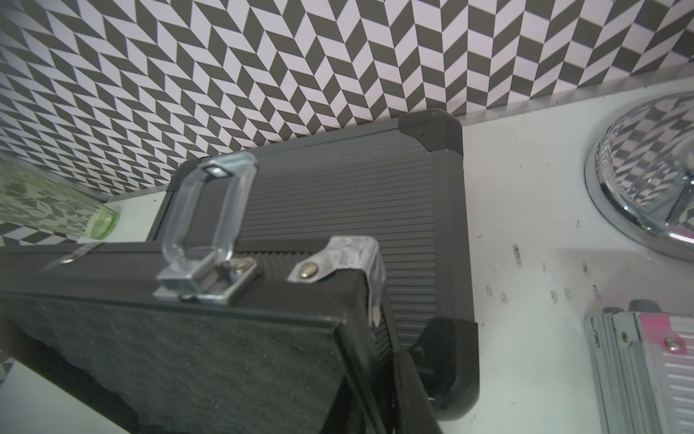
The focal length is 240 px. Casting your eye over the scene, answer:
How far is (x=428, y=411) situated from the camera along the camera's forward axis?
62 mm

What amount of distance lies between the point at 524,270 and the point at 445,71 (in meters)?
0.224

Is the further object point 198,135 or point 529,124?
point 198,135

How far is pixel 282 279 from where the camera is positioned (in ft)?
0.230

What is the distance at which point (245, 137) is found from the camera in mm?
395

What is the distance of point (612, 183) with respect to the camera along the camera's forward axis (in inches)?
9.32

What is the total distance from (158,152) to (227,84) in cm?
22.3

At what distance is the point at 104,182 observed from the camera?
1.684ft

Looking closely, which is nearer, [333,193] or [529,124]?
[333,193]

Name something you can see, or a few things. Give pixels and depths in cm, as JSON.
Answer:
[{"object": "ribbed dark grey case", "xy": [338, 195], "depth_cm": 22.0}]

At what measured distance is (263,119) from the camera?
363 millimetres

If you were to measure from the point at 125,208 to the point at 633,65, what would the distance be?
0.840m

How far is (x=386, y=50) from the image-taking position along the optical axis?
272 mm

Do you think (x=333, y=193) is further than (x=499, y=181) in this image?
No

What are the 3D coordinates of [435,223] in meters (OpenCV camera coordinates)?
(0.061, 0.002, 0.174)

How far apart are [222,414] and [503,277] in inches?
9.73

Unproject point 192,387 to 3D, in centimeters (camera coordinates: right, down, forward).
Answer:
(-8.3, 8.2, 12.7)

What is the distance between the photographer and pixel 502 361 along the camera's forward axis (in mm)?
211
